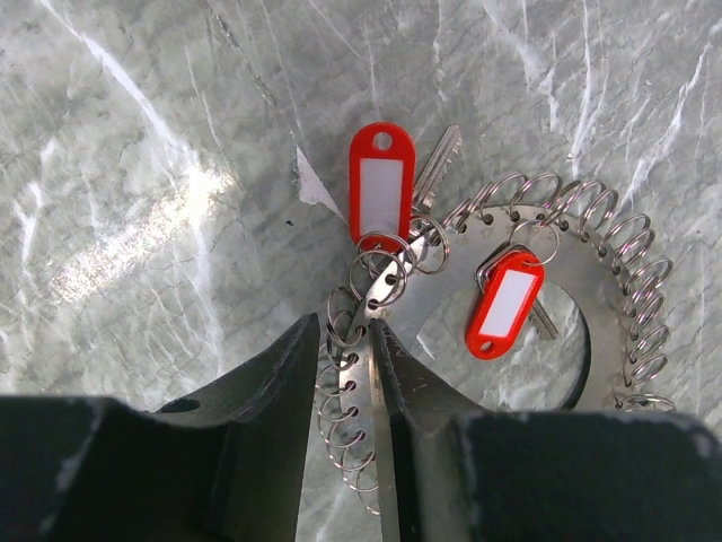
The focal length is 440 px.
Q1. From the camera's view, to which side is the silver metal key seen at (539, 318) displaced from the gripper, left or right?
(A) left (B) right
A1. (B) right

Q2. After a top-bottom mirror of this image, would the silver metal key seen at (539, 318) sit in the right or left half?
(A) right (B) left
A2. (A) right

